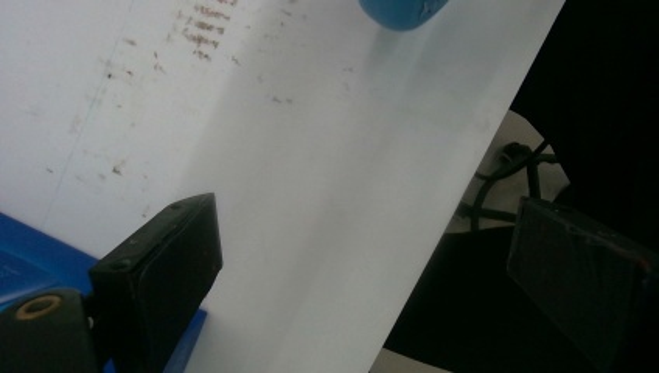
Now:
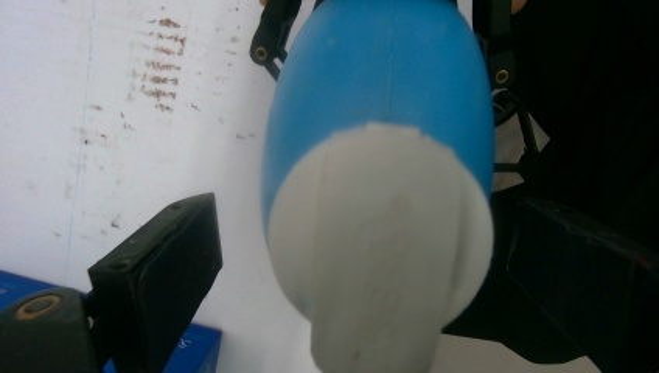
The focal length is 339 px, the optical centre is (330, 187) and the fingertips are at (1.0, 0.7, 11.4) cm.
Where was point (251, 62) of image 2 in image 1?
[304, 26]
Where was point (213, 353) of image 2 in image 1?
[195, 333]
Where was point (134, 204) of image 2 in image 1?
[144, 152]
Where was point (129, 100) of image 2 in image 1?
[168, 40]
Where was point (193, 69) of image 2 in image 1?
[243, 21]
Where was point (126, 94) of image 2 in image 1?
[166, 33]
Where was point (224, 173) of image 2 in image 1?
[250, 136]
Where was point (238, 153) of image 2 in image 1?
[271, 116]
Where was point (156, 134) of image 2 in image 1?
[187, 81]
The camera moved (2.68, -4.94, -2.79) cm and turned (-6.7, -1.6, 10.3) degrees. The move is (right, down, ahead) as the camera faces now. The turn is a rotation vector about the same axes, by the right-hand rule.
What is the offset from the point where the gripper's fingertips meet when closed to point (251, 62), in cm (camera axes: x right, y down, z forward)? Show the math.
Match in image 1: (304, 26)
Lens distortion: small
Without the rotation = (304, 26) rotated by (6.7, 1.6, -10.3) degrees = (278, -18)
Parallax in y = -18 - 62 = -80 px
Pixels from centre = -18 - 187 = -205 px
Depth = (focal length · move down - pixels from centre · move ahead) / parallax = (339 · (-4.94) - (-205) · (-2.79)) / (-80) = (-1674.66 - 571.95) / (-80) = -2246.61 / (-80) = 28.1 cm
Right of the camera = (x - centre x) · depth / focal length = (251 - 330) · 28.1 / 339 = -6.5 cm
Down from the camera = (y - centre y) · depth / focal length = (62 - 187) · 28.1 / 339 = -10.4 cm
From the fingertips = (right, down, depth) - fingertips = (-6.5, -10.4, 28.1) - (1.0, 0.7, 11.4) = (-7.5, -11.1, 16.7) cm
Would the fingertips close on that exact spot? no
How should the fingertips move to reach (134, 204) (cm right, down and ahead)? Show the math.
Match in image 1: (144, 152)
Lens distortion: small
Without the rotation = (144, 152) rotated by (6.7, 1.6, -10.3) degrees = (147, 146)
Parallax in y = 146 - 204 = -58 px
Pixels from centre = 146 - 187 = -41 px
Depth = (focal length · move down - pixels from centre · move ahead) / parallax = (339 · (-4.94) - (-41) · (-2.79)) / (-58) = (-1674.66 - 114.39) / (-58) = -1789.05 / (-58) = 30.8 cm
Right of the camera ≈ -18.0 cm
Down from the camera ≈ 1.5 cm
From the fingertips = (right, down, depth) - fingertips = (-18.0, 1.5, 30.8) - (1.0, 0.7, 11.4) = (-19.0, 0.8, 19.4) cm
Would the fingertips close on that exact spot? no
